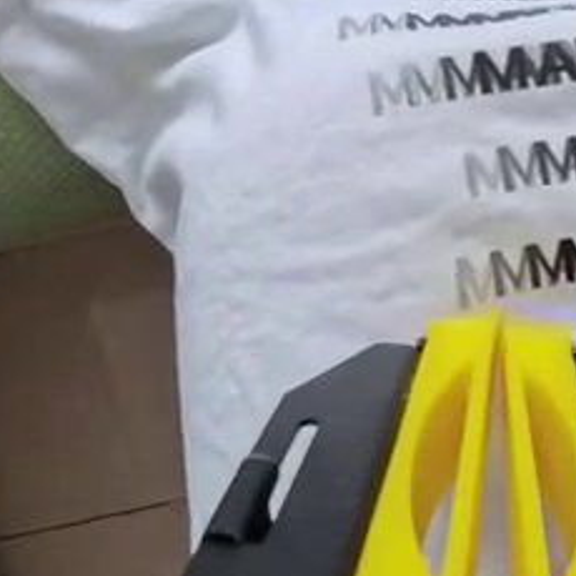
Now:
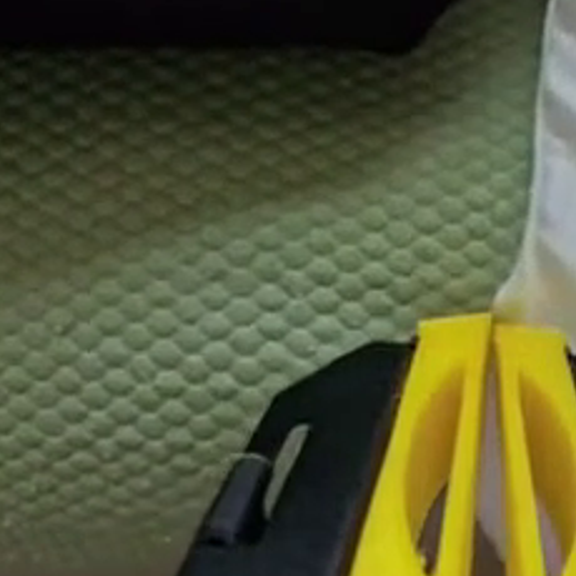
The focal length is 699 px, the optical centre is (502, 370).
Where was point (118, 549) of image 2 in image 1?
out of view
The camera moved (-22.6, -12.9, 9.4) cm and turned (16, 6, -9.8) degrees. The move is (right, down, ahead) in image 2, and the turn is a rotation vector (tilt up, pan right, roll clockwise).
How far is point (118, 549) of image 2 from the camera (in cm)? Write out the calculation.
Same point in image 1: out of view, so can't triangulate
Estimated depth ≈ 20.2 cm
